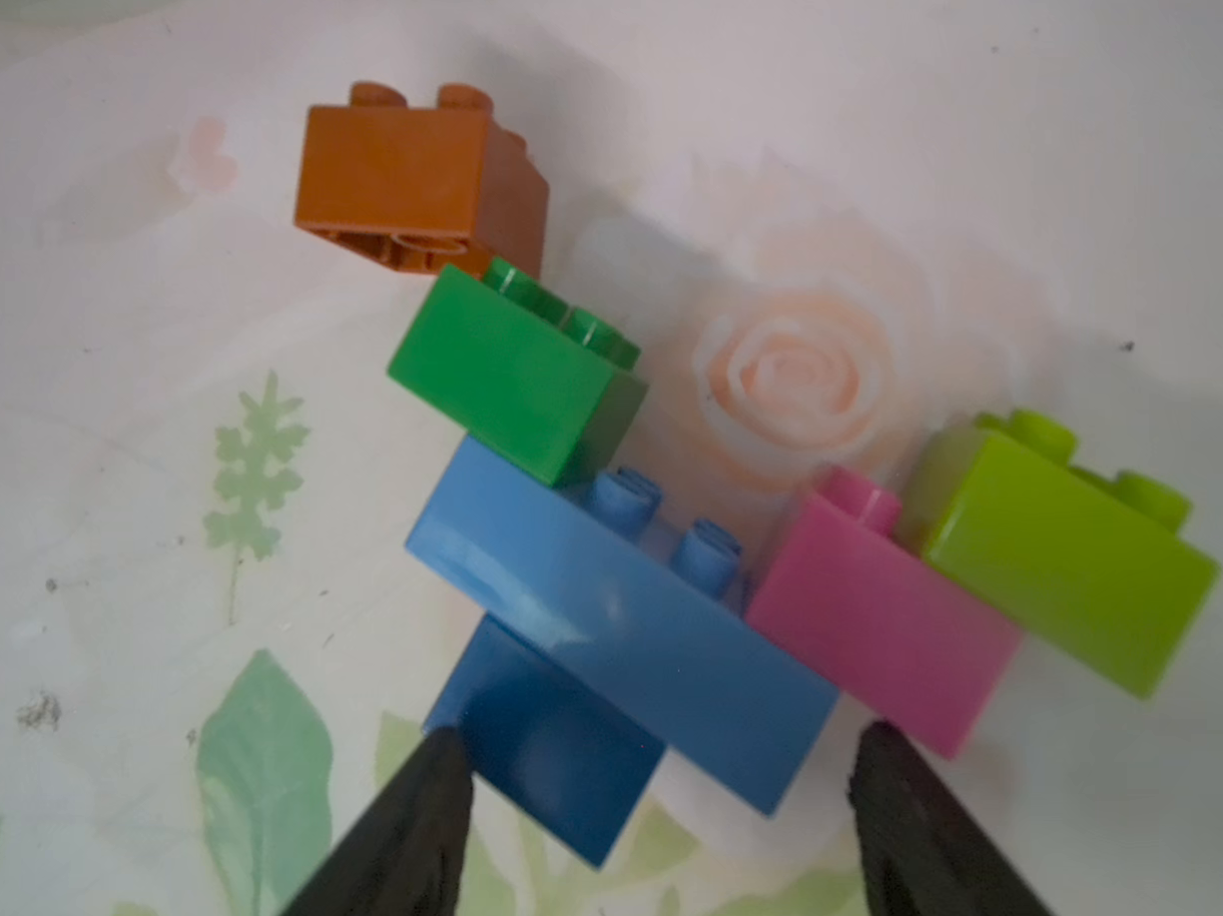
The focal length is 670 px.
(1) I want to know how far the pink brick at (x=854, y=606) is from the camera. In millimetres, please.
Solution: 97 mm.
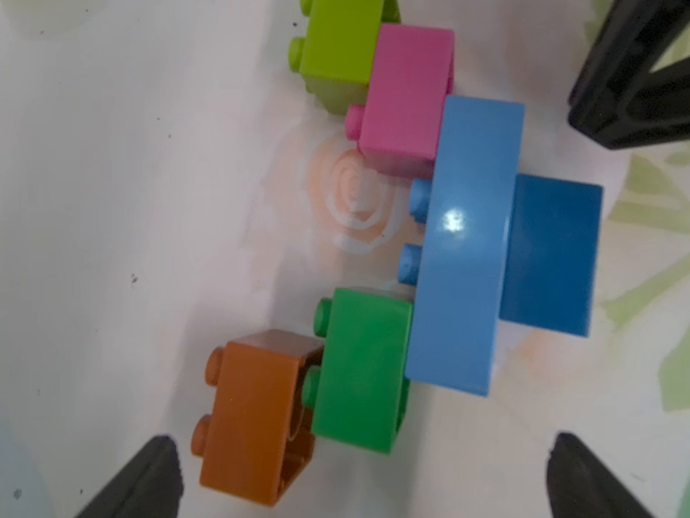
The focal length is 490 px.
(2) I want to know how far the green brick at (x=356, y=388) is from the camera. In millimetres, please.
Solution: 121 mm.
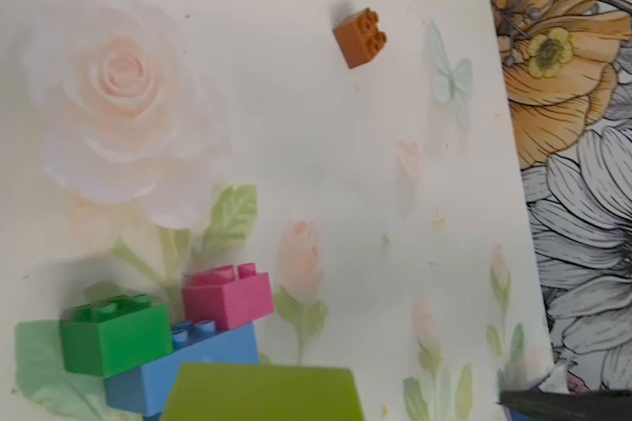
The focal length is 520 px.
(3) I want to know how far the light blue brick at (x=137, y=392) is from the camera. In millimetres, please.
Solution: 210 mm.
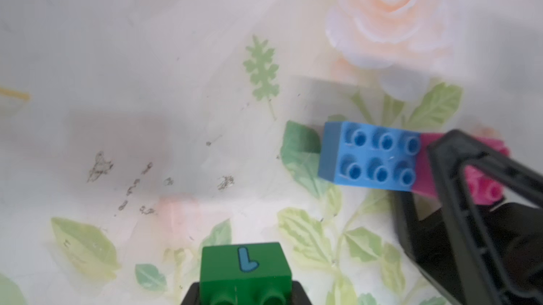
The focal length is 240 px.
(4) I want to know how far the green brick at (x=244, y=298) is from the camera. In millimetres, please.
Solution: 78 mm.
